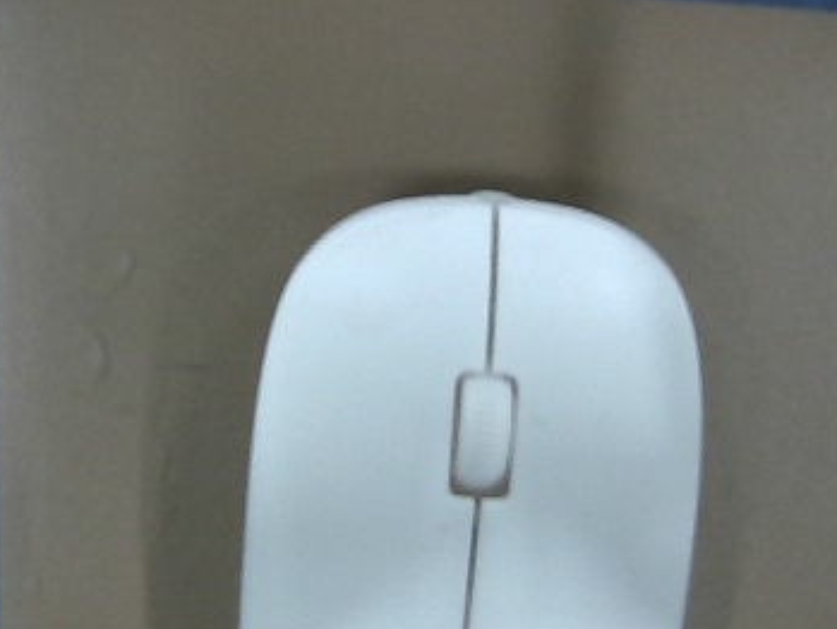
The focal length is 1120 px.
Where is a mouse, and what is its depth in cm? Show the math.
Pixel: (468, 538)
Edges: (248, 512), (694, 533)
Apparent span = √((694 - 248)² + (533 - 512)²) = 446 px
Actual span ≈ 5.8 cm
Depth = focal length × actual span / apparent span = 1120 × 5.8 / 446 = 14.6 cm
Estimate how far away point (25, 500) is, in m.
0.164
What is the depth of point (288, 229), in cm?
15.2
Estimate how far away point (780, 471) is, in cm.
16.3
